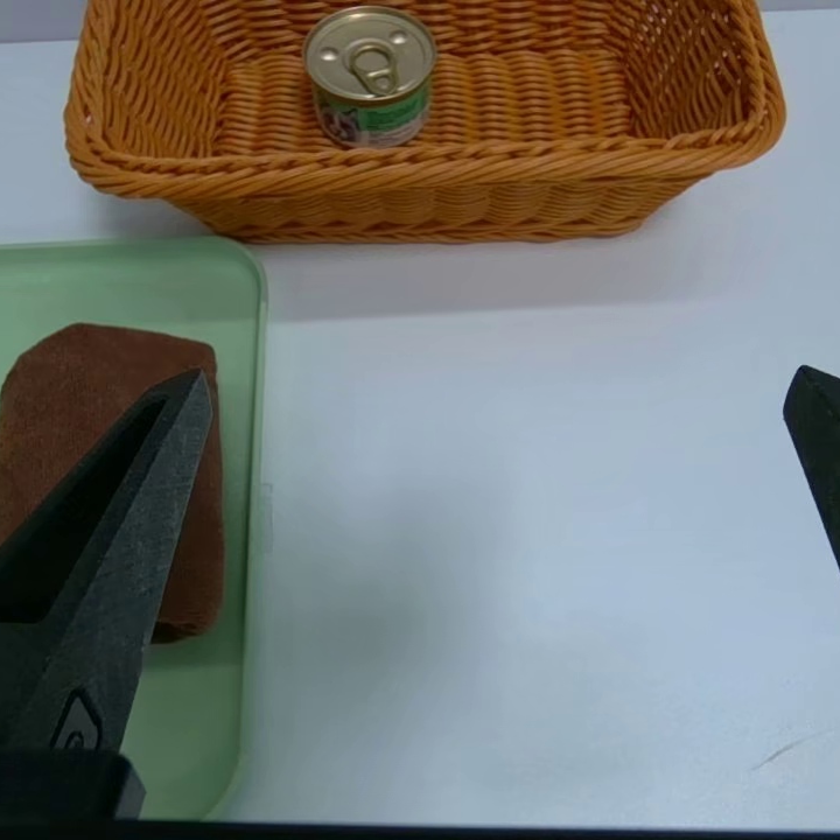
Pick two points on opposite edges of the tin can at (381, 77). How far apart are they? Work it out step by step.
Real size: about 5.9 cm
Edges: (310, 77), (429, 77)
Apparent size = 429 - 310 = 119 px
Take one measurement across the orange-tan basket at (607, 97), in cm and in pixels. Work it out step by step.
Real size: about 29.3 cm
Edges: (65, 120), (783, 120)
Apparent size = 783 - 65 = 718 px
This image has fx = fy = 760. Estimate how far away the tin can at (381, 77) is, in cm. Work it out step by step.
Distance = focal length * real size / apparent size = 760 * 5.9 / 119 = 37.7 cm
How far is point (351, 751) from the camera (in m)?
0.286
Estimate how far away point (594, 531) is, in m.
0.323
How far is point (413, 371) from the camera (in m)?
0.357
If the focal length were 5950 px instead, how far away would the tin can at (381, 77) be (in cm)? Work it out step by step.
Distance = focal length * real size / apparent size = 5950 * 5.9 / 119 = 295.0 cm
